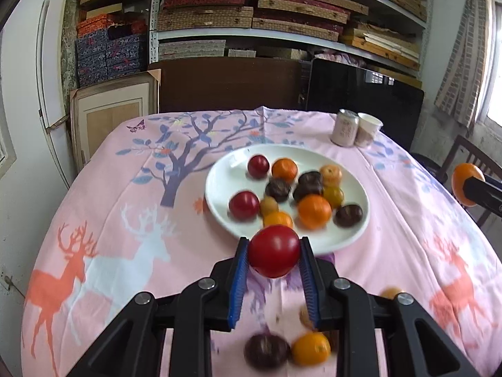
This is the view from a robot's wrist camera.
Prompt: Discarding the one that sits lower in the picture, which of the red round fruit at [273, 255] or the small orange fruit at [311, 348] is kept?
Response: the red round fruit

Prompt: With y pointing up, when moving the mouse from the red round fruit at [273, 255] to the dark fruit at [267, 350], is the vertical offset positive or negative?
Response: negative

